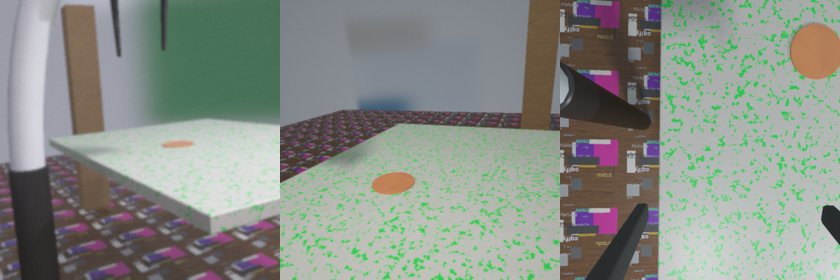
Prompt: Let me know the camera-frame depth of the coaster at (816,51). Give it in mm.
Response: 394 mm.

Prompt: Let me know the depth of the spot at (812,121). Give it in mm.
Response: 400 mm.

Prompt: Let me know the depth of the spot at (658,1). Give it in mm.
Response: 1160 mm.

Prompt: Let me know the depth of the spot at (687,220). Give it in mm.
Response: 387 mm.

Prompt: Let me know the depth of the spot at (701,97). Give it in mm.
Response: 386 mm.

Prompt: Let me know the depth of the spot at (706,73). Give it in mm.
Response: 386 mm.

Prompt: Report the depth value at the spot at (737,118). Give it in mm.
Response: 390 mm.

